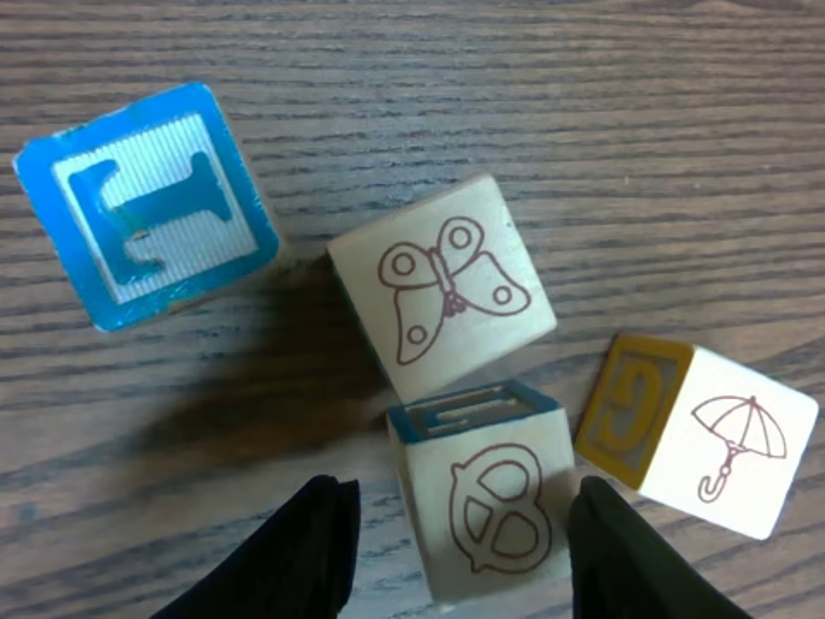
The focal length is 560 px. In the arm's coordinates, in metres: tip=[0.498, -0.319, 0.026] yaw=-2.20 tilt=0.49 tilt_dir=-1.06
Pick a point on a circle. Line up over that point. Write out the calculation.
Circle: pixel (403, 263)
Spot straight below the gripper: (440, 508)
Offset right in the picture ≈ -0.008 m
Offset up in the picture ≈ 0.041 m
Picture right, in the arm's axes = (cos(yaw), sin(yaw)) = (cos(-2.20), sin(-2.20)) = (-0.589, -0.808)
Picture up, in the arm's axes = (-sin(yaw), cos(yaw)) = (0.808, -0.589)
Move = offset right × picture right + offset up × picture up = -0.008 × (-0.589, -0.808) + 0.041 × (0.808, -0.589) = (0.038, -0.018) m
Target = tip + move = (0.498, -0.319) + (0.038, -0.018) = (0.536, -0.337) m
Distance to move = √(0.038² + (-0.018)²) = 0.042 m
Lined up before moving (within 0.02 m)? 0.042 ≥ 0.02, so no
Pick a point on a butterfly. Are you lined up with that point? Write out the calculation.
Butterfly: pixel (446, 277)
Spot straight below the gripper: (440, 508)
Offset right in the picture ≈ 0.000 m
Offset up in the picture ≈ 0.039 m
Picture right, in the arm's axes = (cos(yaw), sin(yaw)) = (cos(-2.20), sin(-2.20)) = (-0.589, -0.808)
Picture up, in the arm's axes = (-sin(yaw), cos(yaw)) = (0.808, -0.589)
Move = offset right × picture right + offset up × picture up = 0.000 × (-0.589, -0.808) + 0.039 × (0.808, -0.589) = (0.032, -0.023) m
Target = tip + move = (0.498, -0.319) + (0.032, -0.023) = (0.530, -0.342) m
Distance to move = √(0.032² + (-0.023)²) = 0.039 m
Lined up (within 0.02 m)? 0.039 ≥ 0.02, so no
